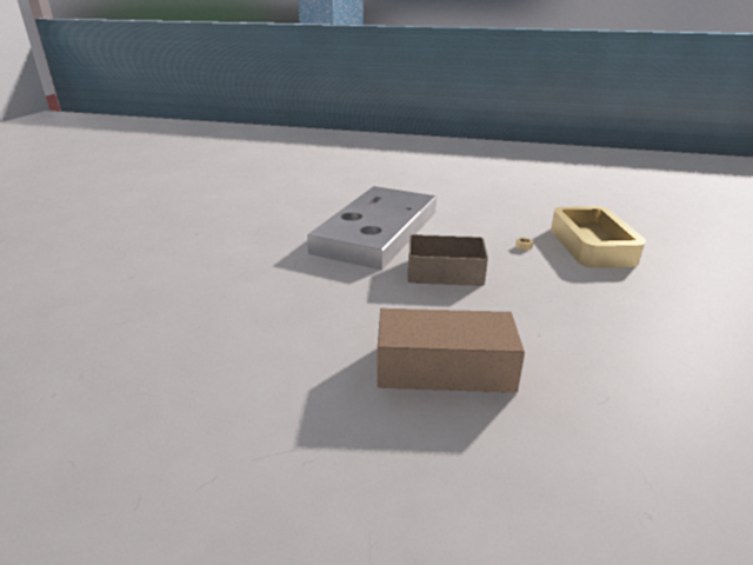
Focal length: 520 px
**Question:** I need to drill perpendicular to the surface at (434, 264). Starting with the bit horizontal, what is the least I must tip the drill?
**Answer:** 1°.

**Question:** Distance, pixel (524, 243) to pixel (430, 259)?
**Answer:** 13.1 centimetres.

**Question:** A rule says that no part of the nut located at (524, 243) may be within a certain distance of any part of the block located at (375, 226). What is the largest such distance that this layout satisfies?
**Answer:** 10.9 centimetres.

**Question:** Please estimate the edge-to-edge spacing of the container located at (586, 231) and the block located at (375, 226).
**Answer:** 13.8 centimetres.

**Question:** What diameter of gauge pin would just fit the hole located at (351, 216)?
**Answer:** 2.5 centimetres.

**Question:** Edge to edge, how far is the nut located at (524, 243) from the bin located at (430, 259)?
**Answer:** 5.5 centimetres.

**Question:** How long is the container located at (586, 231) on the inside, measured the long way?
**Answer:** 8.7 centimetres.

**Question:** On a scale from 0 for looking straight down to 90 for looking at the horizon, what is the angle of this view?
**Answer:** 60°.

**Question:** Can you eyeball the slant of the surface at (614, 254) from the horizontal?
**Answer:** 90°.

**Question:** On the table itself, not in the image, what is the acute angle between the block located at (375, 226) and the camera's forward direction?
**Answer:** 24°.

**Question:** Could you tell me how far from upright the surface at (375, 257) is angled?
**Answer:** 0°.

